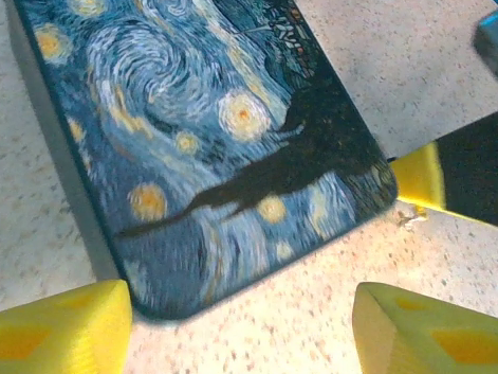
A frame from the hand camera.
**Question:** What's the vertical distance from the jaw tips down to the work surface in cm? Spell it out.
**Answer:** Twelve centimetres.

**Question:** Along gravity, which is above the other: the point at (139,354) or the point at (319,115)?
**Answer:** The point at (319,115).

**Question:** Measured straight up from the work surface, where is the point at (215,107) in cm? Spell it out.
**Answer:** Seven centimetres.

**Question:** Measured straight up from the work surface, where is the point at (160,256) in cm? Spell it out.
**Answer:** Seven centimetres.

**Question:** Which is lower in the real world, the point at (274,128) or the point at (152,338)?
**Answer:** The point at (152,338).

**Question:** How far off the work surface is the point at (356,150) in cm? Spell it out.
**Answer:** Seven centimetres.

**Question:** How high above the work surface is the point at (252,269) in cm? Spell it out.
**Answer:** Seven centimetres.

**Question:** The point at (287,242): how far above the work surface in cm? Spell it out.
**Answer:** Seven centimetres.

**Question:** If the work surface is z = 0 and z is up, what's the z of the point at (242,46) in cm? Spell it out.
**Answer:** Seven centimetres.

